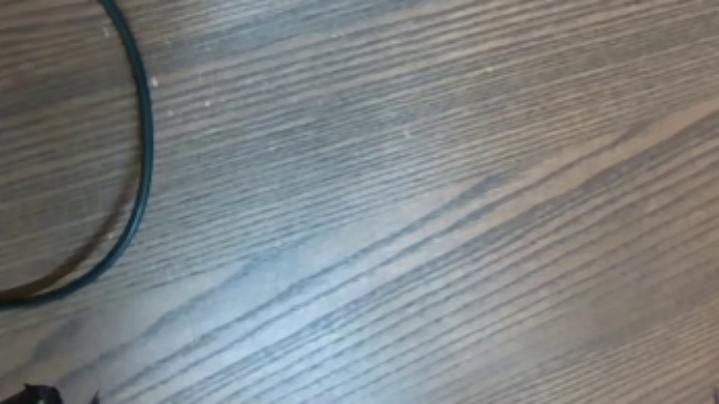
From point (332, 137), how far is point (185, 257) in cm?
7.5

Which of the two, point (599, 218) or point (185, 257), is further from the camera?
point (599, 218)

What is the true 3D distance from point (599, 218) to point (158, 218) in cm?
19.8

